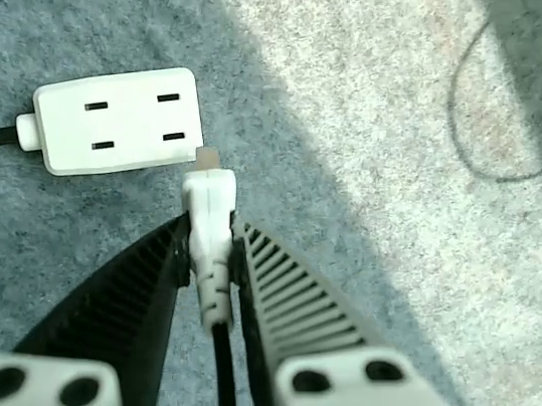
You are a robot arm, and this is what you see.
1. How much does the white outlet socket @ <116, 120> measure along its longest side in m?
Roughly 0.059 metres.
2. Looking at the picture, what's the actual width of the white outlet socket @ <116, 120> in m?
0.030 metres wide.
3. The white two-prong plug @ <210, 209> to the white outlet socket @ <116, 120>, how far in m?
Somewhere around 0.043 metres.
